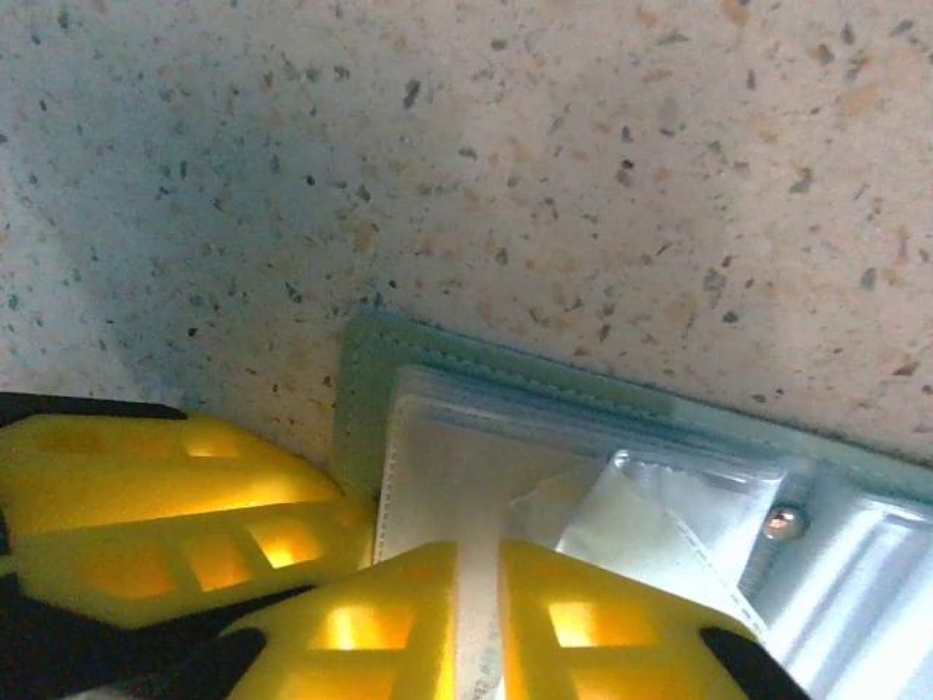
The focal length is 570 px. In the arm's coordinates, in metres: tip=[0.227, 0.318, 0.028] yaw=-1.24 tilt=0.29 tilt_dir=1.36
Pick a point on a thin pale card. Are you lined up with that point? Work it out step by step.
Thin pale card: pixel (477, 584)
Where the gripper would land: (485, 546)
Gap right in the image ≈ -0.002 m
Gap up in the image ≈ -0.008 m
Image right, in the arm's axes = (cos(yaw), sin(yaw)) = (cos(-1.24), sin(-1.24)) = (0.325, -0.946)
Image up, in the arm's axes = (-sin(yaw), cos(yaw)) = (0.946, 0.325)
Move = gap right · image right + gap up · image up = -0.002 · (0.325, -0.946) + (-0.008) · (0.946, 0.325) = (-0.008, -0.001) m
Goal = tip + move = (0.227, 0.318) + (-0.008, -0.001) = (0.219, 0.317) m
Length of the move = √((-0.008)² + (-0.001)²) = 0.008 m
Lined up (within 0.02 m)? 0.008 < 0.02, so yes
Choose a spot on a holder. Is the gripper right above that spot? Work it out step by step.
Holder: pixel (365, 387)
Where the gripper would land: (485, 546)
Gap right in the image ≈ -0.026 m
Gap up in the image ≈ 0.023 m
Image right, in the arm's axes = (cos(yaw), sin(yaw)) = (cos(-1.24), sin(-1.24)) = (0.325, -0.946)
Image up, in the arm's axes = (-sin(yaw), cos(yaw)) = (0.946, 0.325)
Move = gap right · image right + gap up · image up = -0.026 · (0.325, -0.946) + 0.023 · (0.946, 0.325) = (0.013, 0.032) m
Goal = tip + move = (0.227, 0.318) + (0.013, 0.032) = (0.240, 0.350) m
Length of the move = √(0.013² + 0.032²) = 0.035 m
Lined up (within 0.02 m)? 0.035 ≥ 0.02, so no
